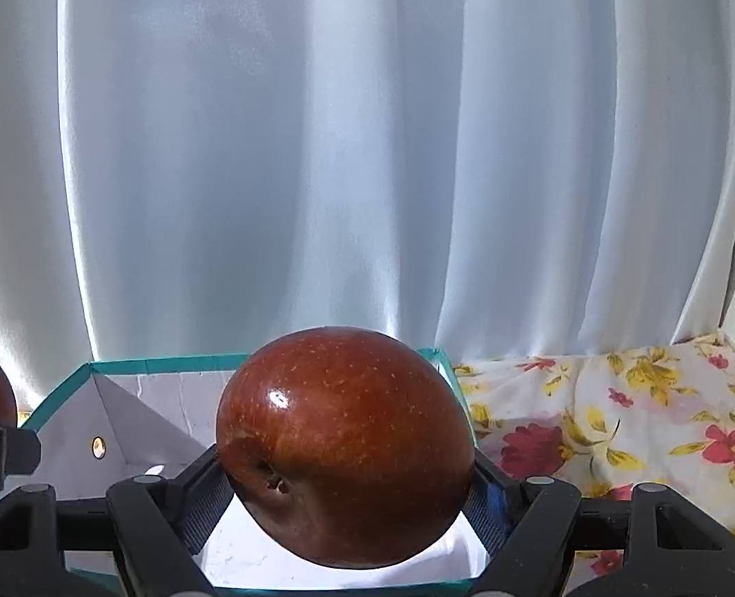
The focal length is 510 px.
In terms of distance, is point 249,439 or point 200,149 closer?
point 249,439

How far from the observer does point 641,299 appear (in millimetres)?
528

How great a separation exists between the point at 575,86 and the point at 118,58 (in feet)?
1.28

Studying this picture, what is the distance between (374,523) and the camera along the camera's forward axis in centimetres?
10.2

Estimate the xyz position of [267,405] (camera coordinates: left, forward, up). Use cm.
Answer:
(2.1, 10.7, -2.3)

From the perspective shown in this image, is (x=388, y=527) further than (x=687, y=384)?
No

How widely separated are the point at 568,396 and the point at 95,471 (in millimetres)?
437

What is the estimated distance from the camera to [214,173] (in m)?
0.42

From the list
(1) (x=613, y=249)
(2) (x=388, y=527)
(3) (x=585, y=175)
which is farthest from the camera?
(1) (x=613, y=249)

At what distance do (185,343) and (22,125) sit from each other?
10.44 inches

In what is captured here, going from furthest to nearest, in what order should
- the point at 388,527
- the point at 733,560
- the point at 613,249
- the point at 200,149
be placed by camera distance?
the point at 613,249 → the point at 200,149 → the point at 388,527 → the point at 733,560

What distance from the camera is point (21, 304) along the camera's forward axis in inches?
16.78

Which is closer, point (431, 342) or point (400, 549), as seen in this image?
point (400, 549)

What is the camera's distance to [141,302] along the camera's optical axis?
1.462 ft

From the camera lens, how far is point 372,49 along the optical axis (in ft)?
1.28

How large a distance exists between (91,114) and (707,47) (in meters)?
0.60

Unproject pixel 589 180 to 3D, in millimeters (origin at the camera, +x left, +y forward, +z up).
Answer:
(-211, 450, 114)

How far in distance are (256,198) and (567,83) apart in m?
0.30

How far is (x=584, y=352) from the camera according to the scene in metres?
0.55

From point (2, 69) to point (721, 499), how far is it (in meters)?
0.71

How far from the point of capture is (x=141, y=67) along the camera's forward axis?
36.3cm

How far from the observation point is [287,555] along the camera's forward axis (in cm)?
31.9

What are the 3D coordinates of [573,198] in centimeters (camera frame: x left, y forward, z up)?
(-19.6, 45.7, 9.7)
